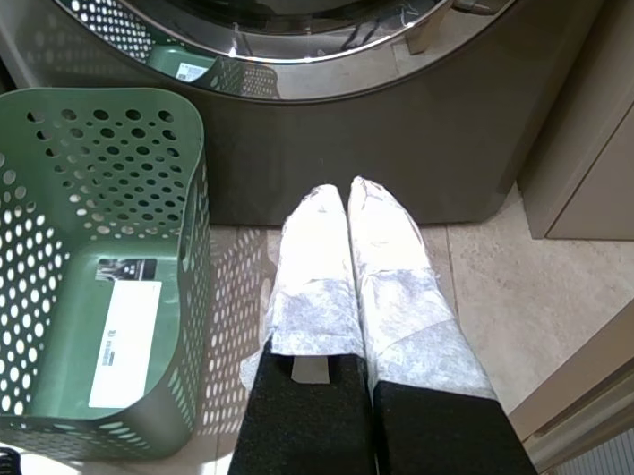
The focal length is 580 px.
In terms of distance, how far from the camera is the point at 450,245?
911 mm

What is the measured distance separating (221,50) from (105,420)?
37.8cm

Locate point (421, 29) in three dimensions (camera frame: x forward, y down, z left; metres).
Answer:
(0.581, -0.210, -0.105)

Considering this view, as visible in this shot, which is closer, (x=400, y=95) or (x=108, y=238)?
(x=400, y=95)

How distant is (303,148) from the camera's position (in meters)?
0.753

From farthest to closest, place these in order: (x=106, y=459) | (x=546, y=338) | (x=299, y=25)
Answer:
(x=546, y=338), (x=106, y=459), (x=299, y=25)

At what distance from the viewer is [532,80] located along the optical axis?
0.664 m

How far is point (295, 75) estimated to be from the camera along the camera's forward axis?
62.5 centimetres

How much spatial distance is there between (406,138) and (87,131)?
1.312 ft

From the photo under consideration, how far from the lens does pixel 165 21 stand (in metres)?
0.571

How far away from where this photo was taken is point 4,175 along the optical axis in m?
0.699

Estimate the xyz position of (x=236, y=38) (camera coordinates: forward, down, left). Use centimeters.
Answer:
(59.6, -20.8, 8.4)

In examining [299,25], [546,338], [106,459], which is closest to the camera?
[299,25]

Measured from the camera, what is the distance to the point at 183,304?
57.2 cm

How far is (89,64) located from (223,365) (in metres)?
0.427

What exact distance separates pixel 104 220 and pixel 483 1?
59.2cm

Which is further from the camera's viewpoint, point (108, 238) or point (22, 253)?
point (108, 238)

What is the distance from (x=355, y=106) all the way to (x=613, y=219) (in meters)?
0.445

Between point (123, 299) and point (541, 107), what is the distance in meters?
0.630

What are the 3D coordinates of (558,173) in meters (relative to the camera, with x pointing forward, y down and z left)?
(0.821, -0.091, -0.339)

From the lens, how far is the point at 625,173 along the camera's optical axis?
0.767 m

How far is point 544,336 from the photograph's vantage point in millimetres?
836

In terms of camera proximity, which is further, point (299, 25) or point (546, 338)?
point (546, 338)
